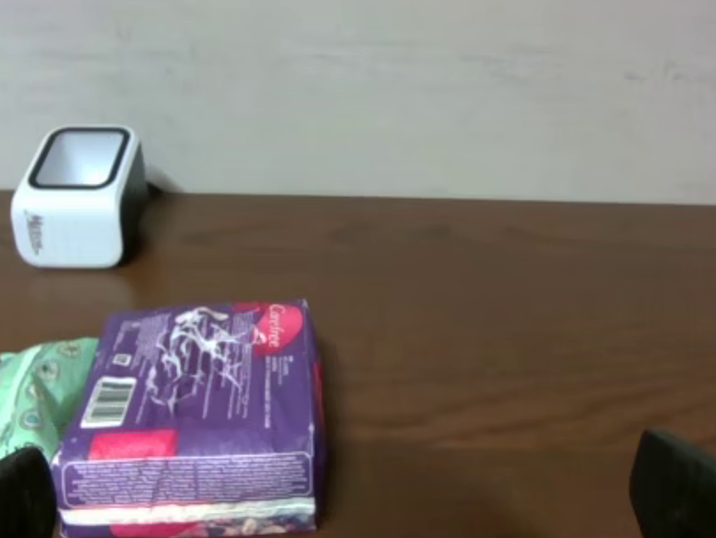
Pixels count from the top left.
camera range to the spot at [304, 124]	22.4 in
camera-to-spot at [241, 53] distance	21.1 in
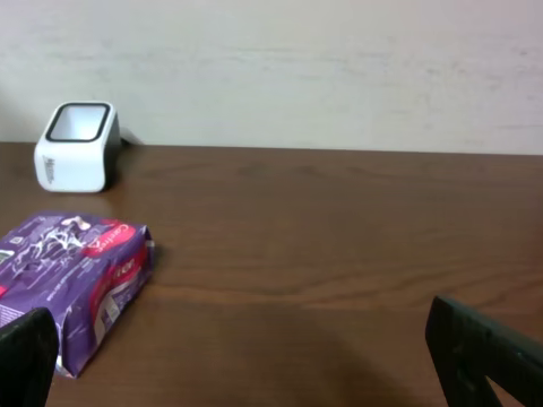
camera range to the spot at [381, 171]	21.9 in
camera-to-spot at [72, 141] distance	17.1 in
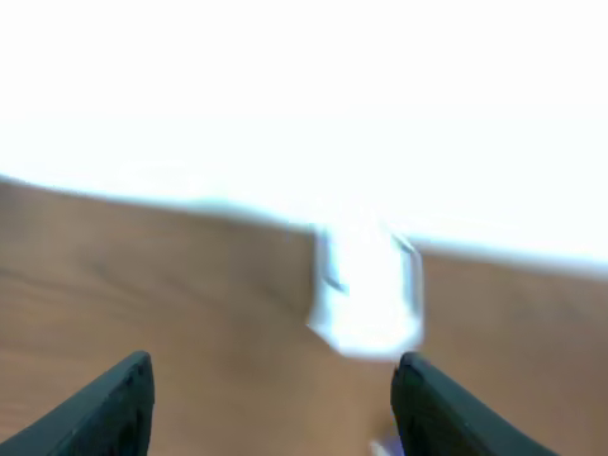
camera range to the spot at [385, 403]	17.4 in
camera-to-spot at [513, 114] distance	16.7 in
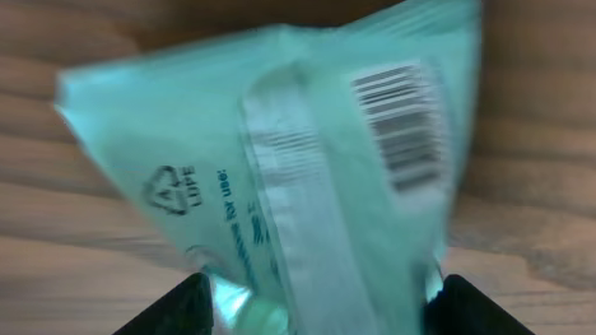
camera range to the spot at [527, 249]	4.3 in
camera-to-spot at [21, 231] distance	4.5 in
